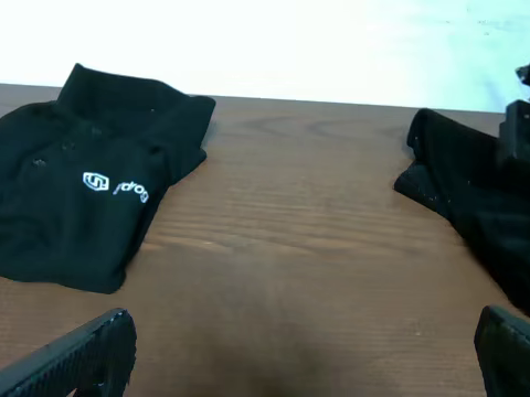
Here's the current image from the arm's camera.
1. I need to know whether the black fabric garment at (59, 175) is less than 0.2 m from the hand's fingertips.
No
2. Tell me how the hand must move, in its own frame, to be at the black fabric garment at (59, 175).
0.219 m to the left / 0.051 m down / 0.229 m forward
